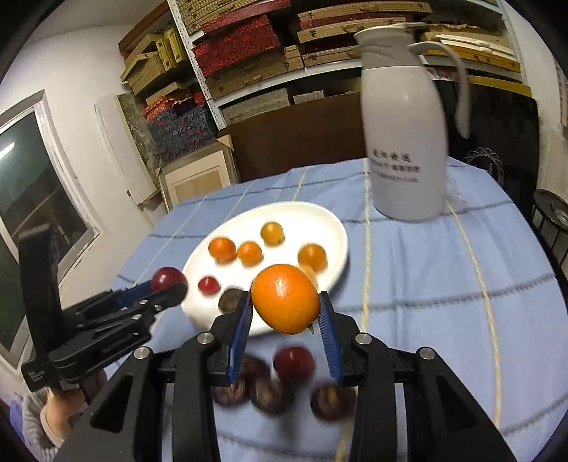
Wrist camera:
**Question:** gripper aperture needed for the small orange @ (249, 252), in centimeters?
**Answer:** 3.5cm.

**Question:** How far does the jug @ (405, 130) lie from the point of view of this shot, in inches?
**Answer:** 8.9in.

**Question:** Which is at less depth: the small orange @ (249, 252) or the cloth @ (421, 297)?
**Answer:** The cloth.

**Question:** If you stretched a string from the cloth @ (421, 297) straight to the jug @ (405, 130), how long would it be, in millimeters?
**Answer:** 209mm.

